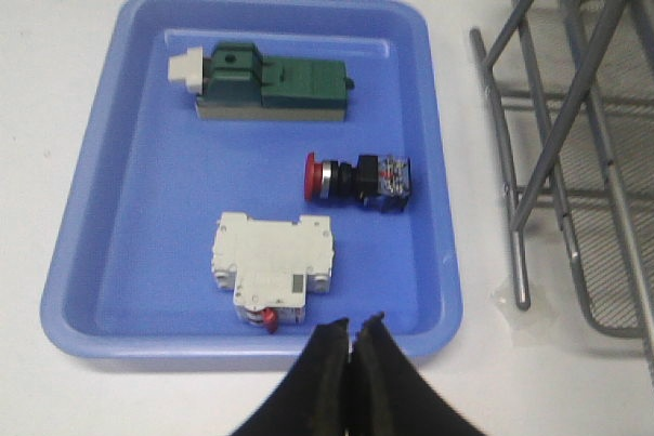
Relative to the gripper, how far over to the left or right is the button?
1.3 centimetres to the right
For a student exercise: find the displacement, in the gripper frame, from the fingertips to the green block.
4.9 centimetres to the left, then 4.1 centimetres up, then 33.1 centimetres forward
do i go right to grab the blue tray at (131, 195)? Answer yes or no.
no
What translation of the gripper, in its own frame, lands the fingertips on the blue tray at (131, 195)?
14.9 centimetres to the left, then 3.3 centimetres down, then 27.2 centimetres forward
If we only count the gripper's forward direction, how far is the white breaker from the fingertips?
approximately 20.9 centimetres
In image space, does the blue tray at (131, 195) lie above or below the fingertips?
above
